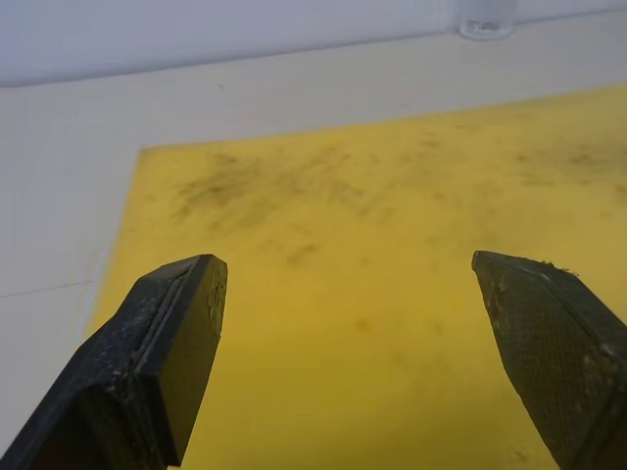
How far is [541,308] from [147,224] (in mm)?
208

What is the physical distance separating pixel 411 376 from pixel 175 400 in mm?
97

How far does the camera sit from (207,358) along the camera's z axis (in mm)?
82

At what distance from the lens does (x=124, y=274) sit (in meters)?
0.196

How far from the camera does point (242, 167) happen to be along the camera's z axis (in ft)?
0.856

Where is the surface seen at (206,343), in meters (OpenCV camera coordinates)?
(-0.023, 0.021, 0.081)

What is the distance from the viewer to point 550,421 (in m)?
0.072

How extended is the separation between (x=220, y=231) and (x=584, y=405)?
0.597 ft

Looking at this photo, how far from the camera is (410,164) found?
0.809 feet

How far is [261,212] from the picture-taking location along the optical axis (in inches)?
8.79

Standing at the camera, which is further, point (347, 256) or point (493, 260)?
point (347, 256)

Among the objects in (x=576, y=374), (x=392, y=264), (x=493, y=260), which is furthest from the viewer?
(x=392, y=264)

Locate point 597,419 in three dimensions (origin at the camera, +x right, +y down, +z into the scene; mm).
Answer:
(44, 27, 60)

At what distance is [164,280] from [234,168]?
19.5 centimetres

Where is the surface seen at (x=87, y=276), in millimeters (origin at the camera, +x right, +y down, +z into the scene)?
(-125, 19, 212)

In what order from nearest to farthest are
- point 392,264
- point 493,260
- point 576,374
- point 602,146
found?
1. point 576,374
2. point 493,260
3. point 392,264
4. point 602,146

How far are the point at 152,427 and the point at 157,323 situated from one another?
1.6 cm

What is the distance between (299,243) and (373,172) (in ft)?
0.249

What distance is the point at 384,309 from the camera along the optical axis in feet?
0.539

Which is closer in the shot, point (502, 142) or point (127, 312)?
point (127, 312)

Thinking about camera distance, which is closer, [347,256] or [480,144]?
[347,256]

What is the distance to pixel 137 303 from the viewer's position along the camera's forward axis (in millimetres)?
69

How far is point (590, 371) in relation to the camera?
0.061 meters
